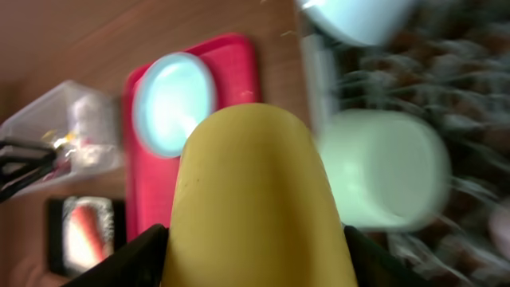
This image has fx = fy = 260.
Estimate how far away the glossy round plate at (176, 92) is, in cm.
49.1
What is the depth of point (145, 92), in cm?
50.1
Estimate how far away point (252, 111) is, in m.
0.105
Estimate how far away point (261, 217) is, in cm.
7.6
